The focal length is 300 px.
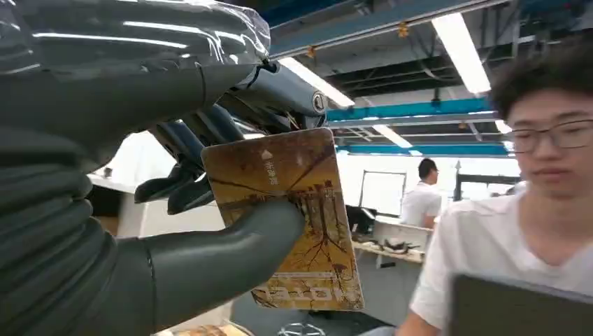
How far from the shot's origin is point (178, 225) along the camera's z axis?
47.6 cm

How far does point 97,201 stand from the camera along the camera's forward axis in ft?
3.104

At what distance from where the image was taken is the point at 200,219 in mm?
497
